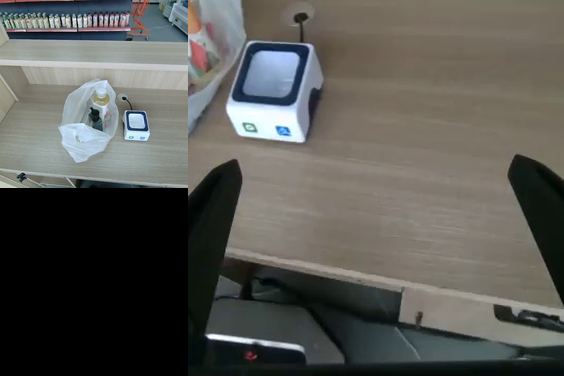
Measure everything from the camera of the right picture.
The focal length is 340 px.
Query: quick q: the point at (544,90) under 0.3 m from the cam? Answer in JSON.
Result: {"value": false}
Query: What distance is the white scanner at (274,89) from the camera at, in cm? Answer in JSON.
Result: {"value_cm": 40.7}
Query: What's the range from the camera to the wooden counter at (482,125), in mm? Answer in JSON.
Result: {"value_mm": 446}
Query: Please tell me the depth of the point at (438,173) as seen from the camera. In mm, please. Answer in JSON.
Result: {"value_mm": 417}
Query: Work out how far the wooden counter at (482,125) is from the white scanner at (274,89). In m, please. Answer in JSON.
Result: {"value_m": 0.266}
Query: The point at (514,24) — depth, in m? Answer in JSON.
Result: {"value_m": 0.528}
